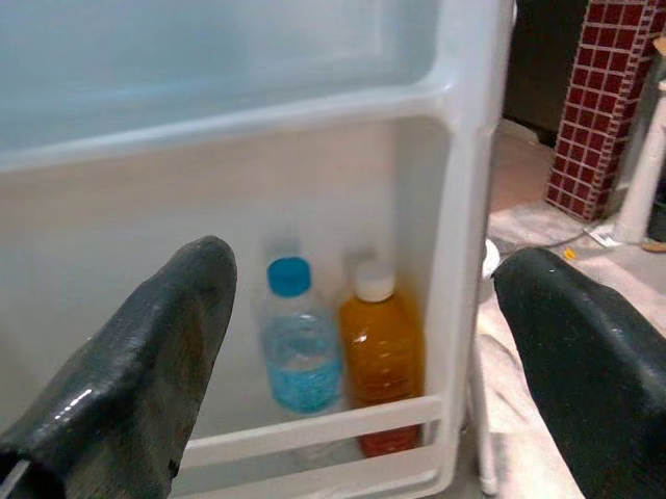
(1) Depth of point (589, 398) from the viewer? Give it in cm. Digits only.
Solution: 6.8
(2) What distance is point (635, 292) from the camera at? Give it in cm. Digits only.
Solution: 95.4
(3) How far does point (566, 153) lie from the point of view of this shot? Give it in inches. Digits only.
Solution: 47.8
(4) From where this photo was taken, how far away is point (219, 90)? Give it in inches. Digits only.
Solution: 8.9
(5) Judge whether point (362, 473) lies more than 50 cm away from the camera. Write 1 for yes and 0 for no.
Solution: 0
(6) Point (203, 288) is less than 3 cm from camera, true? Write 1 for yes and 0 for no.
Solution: 0
